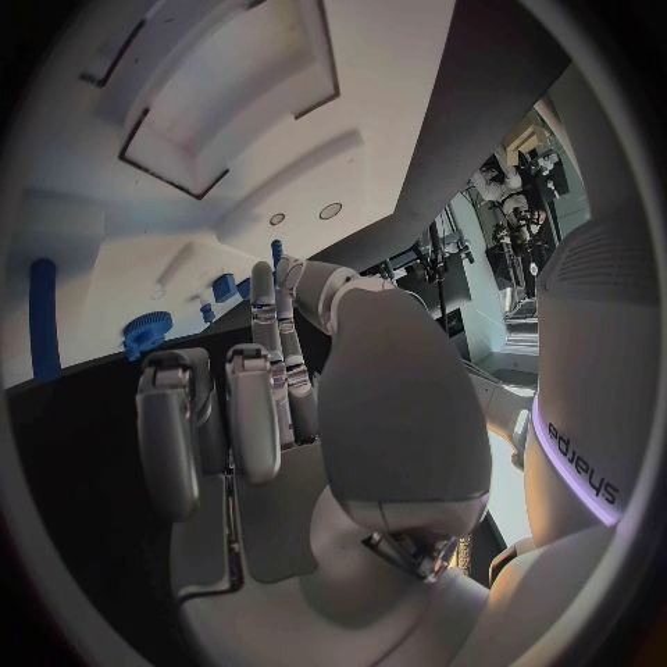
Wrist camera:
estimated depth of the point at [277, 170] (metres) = 0.091
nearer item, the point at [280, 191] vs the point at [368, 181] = point at [280, 191]
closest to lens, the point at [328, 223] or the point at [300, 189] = point at [300, 189]
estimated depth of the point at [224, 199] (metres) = 0.091
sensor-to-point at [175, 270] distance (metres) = 0.117
